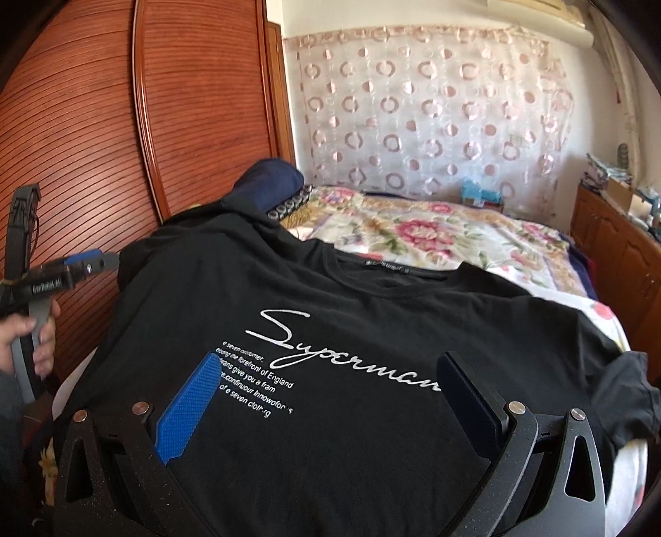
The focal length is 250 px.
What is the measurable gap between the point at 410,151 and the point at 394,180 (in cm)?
27.8

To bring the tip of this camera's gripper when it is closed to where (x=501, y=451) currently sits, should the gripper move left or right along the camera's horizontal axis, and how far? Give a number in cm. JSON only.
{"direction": "right", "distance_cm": 4.7}

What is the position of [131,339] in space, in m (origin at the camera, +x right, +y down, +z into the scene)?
(-0.234, 0.069, 0.233)

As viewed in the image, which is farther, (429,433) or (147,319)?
(147,319)

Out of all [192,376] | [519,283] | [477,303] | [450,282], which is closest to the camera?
[192,376]

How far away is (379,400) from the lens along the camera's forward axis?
0.579 ft

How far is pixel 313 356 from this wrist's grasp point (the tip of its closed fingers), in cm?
9.7

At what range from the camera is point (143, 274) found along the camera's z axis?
0.821ft

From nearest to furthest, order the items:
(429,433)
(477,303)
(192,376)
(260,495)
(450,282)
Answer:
(192,376) → (260,495) → (429,433) → (477,303) → (450,282)

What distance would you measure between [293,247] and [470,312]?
0.25 metres

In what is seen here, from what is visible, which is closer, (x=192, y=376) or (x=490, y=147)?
(x=192, y=376)

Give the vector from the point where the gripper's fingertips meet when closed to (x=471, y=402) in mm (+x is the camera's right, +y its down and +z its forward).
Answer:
(50, 7, -55)

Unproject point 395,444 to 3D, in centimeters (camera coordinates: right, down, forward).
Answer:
(4.6, 11.0, 14.4)

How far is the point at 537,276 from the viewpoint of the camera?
0.68 m

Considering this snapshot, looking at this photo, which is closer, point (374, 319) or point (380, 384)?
point (380, 384)

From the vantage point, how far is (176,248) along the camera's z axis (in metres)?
0.28

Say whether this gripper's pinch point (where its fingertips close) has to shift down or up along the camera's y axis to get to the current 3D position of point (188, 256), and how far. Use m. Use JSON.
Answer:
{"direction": "up", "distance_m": 0.068}

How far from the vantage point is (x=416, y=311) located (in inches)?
9.84

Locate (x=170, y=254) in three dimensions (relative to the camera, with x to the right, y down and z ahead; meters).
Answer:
(-0.193, -0.034, 0.271)

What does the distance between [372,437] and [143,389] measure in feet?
0.71

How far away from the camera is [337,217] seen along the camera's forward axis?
114.8cm

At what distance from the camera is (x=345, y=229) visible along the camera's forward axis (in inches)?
41.04

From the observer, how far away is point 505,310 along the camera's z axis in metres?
0.21

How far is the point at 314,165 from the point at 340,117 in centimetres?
51.9

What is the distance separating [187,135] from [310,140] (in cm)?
148.3

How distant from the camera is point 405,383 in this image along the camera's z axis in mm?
184
